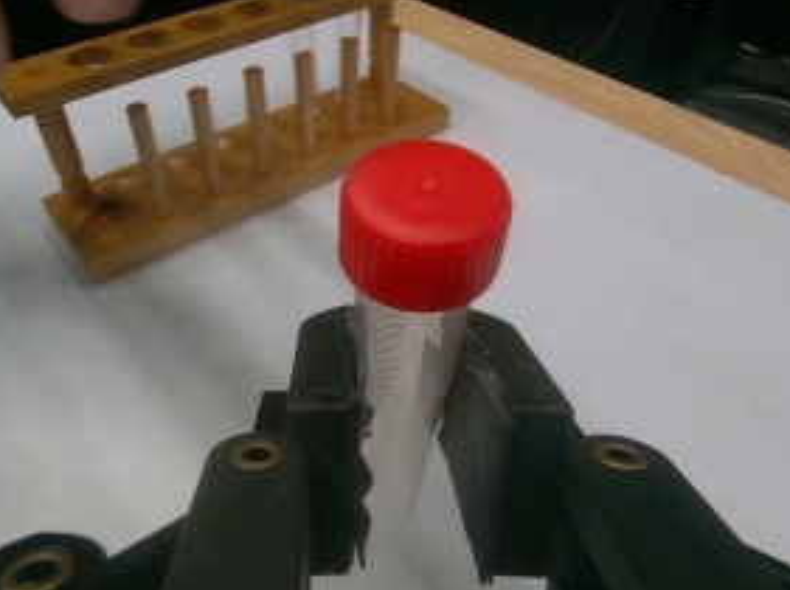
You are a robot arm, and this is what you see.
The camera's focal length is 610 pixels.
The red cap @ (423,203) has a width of 16 mm.
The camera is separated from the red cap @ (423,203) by 59 mm.
